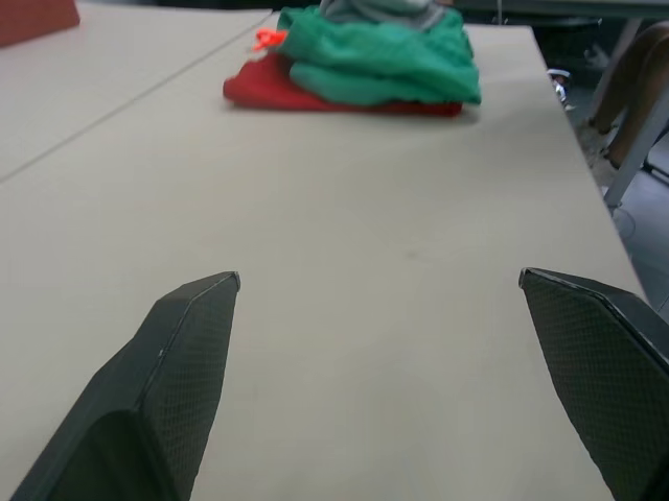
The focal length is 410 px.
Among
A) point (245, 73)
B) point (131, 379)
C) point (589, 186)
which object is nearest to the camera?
point (131, 379)

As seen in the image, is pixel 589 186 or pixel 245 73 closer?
pixel 589 186

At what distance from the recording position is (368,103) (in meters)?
0.38

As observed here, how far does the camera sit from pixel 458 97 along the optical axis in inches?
14.18

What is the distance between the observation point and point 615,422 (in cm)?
6.7

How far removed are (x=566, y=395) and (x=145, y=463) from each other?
0.255 feet

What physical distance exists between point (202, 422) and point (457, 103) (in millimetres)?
387

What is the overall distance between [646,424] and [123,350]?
81 mm

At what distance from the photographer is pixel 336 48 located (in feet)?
1.25

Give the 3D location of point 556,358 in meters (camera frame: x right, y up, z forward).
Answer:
(0.048, -0.023, 0.085)

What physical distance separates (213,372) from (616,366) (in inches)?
2.83

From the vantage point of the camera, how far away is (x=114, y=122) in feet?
1.22

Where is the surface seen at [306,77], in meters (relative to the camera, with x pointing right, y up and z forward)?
(-0.021, 0.164, 0.393)

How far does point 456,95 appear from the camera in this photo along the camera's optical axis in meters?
0.36

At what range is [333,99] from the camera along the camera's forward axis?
38.8 centimetres

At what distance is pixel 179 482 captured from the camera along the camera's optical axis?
0.206ft

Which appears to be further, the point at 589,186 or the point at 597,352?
the point at 589,186

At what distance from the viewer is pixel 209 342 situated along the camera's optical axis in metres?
0.08

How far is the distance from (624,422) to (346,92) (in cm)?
35.8

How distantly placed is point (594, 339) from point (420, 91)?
0.34 metres

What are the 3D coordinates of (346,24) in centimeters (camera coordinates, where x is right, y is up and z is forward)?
(1.8, 21.7, 39.3)

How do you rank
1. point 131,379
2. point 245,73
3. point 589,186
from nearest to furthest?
point 131,379, point 589,186, point 245,73

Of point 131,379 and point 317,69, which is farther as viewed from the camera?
point 317,69
